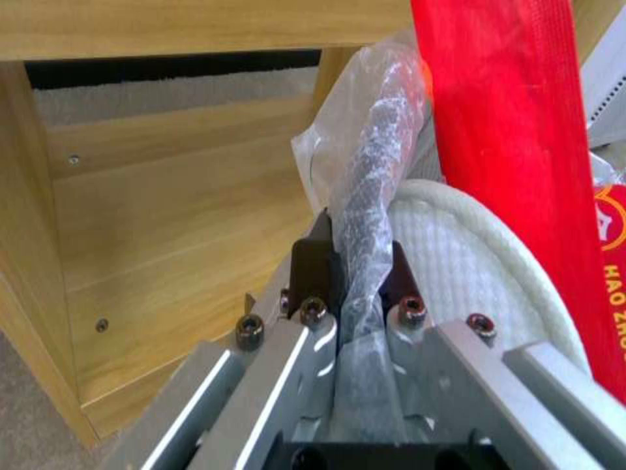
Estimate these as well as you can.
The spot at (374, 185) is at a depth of 0.130 m.
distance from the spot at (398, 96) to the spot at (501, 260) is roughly 0.078 m
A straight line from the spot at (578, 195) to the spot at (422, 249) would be 0.078 m long.
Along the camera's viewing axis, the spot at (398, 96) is 0.147 m out.
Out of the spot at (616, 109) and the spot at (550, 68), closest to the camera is the spot at (550, 68).
